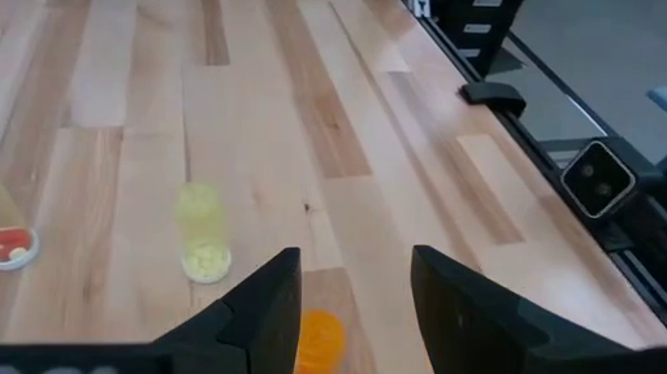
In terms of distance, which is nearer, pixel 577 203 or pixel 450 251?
pixel 450 251

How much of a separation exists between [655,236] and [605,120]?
2097 millimetres

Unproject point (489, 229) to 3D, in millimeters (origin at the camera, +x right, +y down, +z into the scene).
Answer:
(108, 29, 294)

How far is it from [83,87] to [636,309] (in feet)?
1.404

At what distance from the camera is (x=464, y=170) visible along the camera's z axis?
33.4 cm

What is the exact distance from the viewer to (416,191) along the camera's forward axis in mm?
310

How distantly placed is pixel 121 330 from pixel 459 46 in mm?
645

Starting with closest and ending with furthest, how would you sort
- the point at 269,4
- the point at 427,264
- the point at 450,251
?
1. the point at 427,264
2. the point at 450,251
3. the point at 269,4

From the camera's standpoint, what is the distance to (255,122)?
1.101 feet

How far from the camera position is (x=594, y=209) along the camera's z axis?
30.1cm

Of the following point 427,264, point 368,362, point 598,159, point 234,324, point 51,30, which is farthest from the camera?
point 51,30

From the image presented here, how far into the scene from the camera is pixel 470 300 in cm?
7.4

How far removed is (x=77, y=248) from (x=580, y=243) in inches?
12.83

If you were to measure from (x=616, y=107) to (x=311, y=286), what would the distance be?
2404mm

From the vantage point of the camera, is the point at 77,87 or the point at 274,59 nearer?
the point at 77,87

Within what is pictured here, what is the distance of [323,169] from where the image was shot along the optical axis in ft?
1.018

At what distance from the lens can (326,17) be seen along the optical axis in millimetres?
481

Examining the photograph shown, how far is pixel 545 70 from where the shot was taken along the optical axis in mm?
2279

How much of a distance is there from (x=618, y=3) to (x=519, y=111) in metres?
3.560

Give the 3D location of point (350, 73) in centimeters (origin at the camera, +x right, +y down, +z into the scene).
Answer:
(1.6, -10.9, 40.8)

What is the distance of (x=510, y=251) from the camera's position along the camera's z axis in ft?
0.929

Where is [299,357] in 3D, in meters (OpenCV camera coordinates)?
(-0.013, 0.064, 0.155)

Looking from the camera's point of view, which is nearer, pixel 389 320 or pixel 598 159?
pixel 389 320
